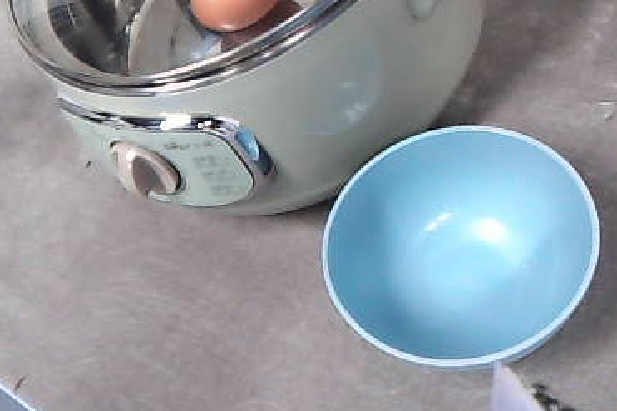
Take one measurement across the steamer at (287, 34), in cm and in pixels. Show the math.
Physical span ≈ 23.9 cm
Endpoints: (17, 34), (478, 34)
Apparent span = 478 - 17 = 461 px
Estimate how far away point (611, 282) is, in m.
0.354
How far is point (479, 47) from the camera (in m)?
0.439
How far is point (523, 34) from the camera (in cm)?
43.2
